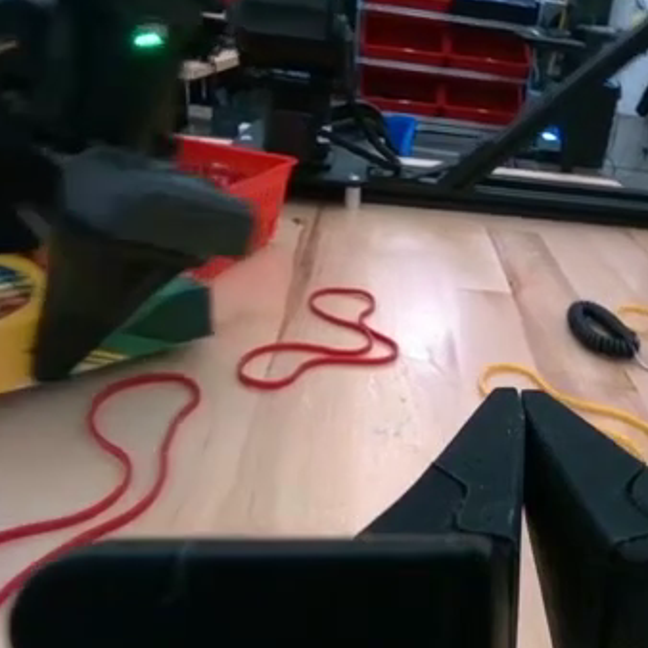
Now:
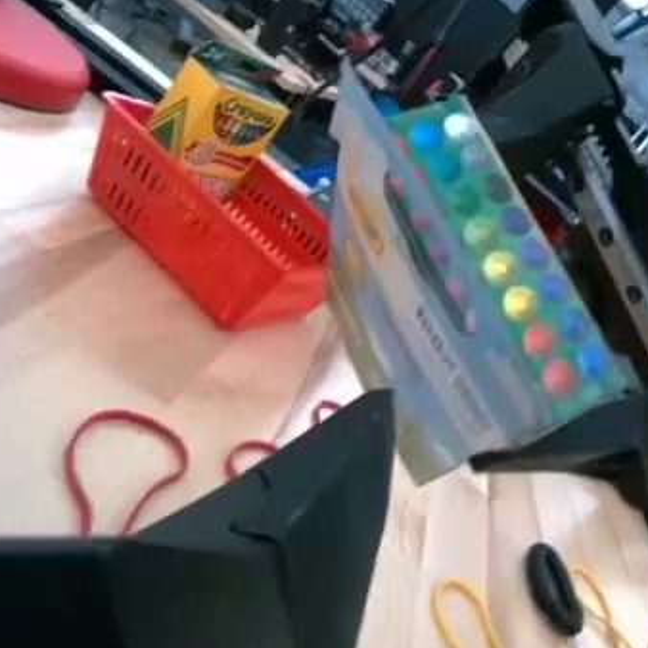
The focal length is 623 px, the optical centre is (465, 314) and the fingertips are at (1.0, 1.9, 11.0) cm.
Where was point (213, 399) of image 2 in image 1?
[208, 337]
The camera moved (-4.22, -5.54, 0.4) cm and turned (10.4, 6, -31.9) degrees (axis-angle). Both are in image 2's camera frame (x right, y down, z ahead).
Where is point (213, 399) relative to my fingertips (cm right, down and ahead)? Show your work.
In image 1: (208, 337)
Lens distortion: small
Corrected for the turn = (208, 337) rotated by (-10.4, -6, 31.9) degrees = (128, 283)
Shift in y = 283 − 399 = -116 px
Pixels from centre = 283 − 314 = -31 px
Depth = (focal length × move down − pixels from centre × move ahead) ÷ shift = (623 × (-5.54) − (-31) × 0.4) ÷ (-116) = (-3451.42 − (-12.4)) ÷ (-116) = -3439.02 ÷ (-116) = 29.6 cm
Right of the camera = (x − centre x) × depth ÷ focal length = (213 − 465) × 29.6 ÷ 623 = -12.0 cm
Down from the camera = (y − centre y) × depth ÷ focal length = (399 − 314) × 29.6 ÷ 623 = 4.0 cm
Offset = (right, down, depth) − fingertips = (-12.0, 4.0, 29.6) − (1.0, 1.9, 11.0) = (-13.0, 2.1, 18.6) cm
Between the fingers? no
